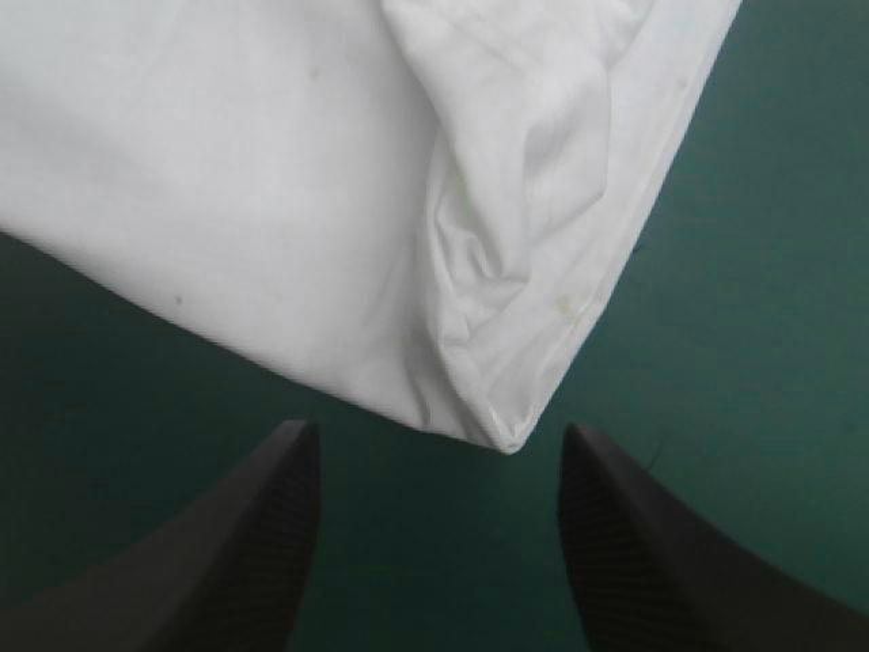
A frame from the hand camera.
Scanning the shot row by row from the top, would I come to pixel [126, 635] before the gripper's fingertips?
no
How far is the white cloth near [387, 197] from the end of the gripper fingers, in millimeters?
104 millimeters
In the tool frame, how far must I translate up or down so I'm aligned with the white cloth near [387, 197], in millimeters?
29 millimeters up
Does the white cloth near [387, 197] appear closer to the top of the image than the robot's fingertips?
yes
